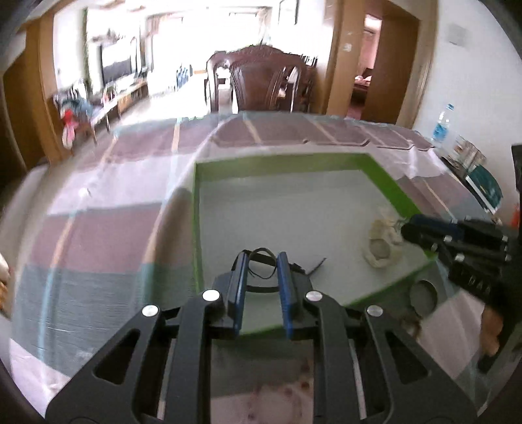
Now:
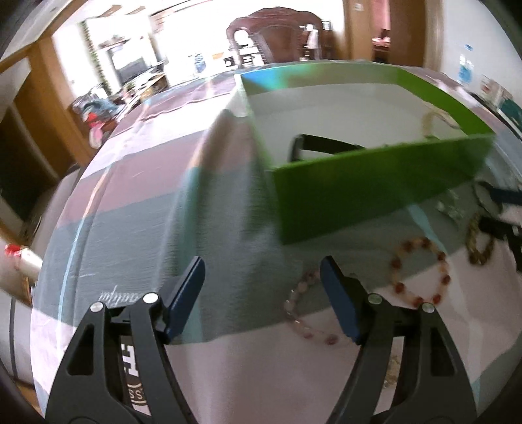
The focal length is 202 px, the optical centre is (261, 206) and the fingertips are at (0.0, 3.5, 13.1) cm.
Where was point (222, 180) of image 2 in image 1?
[174, 276]
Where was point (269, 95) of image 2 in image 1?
[223, 183]
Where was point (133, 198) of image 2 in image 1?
[98, 268]
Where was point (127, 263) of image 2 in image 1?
[100, 332]
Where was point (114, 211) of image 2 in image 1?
[81, 275]
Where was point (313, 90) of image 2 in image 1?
[270, 179]
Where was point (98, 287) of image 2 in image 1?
[75, 344]
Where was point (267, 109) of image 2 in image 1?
[221, 196]
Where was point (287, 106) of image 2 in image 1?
[241, 197]
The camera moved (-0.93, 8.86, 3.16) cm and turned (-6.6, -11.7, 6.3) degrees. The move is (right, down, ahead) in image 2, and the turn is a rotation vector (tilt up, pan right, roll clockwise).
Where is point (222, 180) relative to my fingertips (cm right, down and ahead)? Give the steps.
Match in image 1: (174, 276)
Lens distortion: too large to triangulate
Depth ~ 19.4 cm
Right of the camera = (x - centre x) * depth / focal length = (222 - 261) * 19.4 / 202 = -3.7 cm
Down from the camera = (y - centre y) * depth / focal length = (180 - 206) * 19.4 / 202 = -2.5 cm
Offset = (right, down, depth) - fingertips = (-3.7, -2.5, 19.4) - (0.0, 3.5, 13.1) = (-3.7, -6.0, 6.3) cm
Between the fingers? no
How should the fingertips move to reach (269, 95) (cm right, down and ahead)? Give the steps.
Match in image 1: (223, 183)
Lens distortion: too large to triangulate
Depth ~ 24.2 cm
Right of the camera ~ 1.1 cm
Down from the camera ~ -15.1 cm
Offset = (right, down, depth) - fingertips = (1.1, -15.1, 24.2) - (0.0, 3.5, 13.1) = (1.1, -18.6, 11.1) cm
Between the fingers? no
